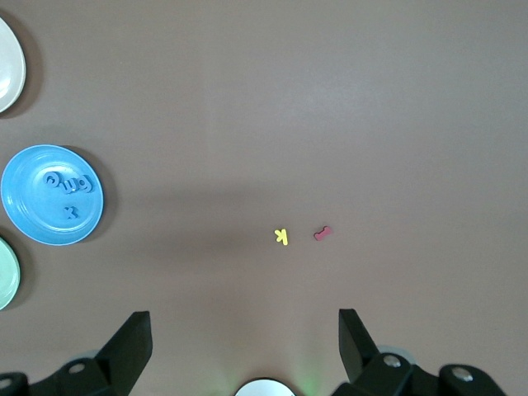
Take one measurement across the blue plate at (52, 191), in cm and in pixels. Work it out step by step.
Actual size ≈ 19.8 cm
Edge pixels: (14, 156), (90, 233)
Size in the image = sqrt((90 - 14)^2 + (233 - 156)^2) = 108 px
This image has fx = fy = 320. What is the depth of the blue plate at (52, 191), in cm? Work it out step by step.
Depth = focal length * actual size / size in the image = 320 * 19.8 / 108 = 58.7 cm
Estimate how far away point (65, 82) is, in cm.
59.6
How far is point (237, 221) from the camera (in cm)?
64.0
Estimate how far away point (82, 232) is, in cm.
63.0
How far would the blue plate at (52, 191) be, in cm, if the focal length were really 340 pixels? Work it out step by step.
Depth = focal length * actual size / size in the image = 340 * 19.8 / 108 = 62.3 cm
